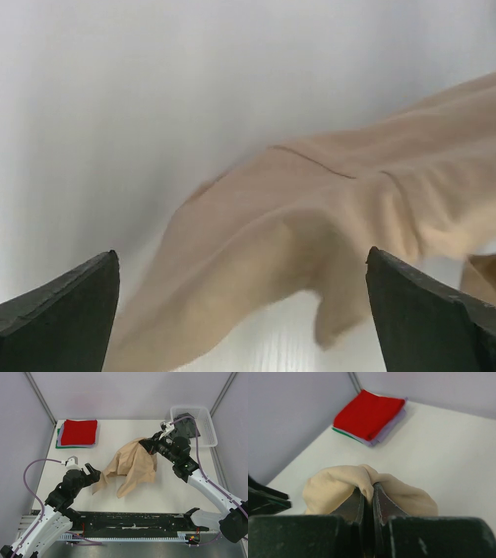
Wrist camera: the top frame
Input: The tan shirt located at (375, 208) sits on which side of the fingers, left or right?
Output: Right
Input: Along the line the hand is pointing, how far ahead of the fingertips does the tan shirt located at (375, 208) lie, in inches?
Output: ~2.3 in
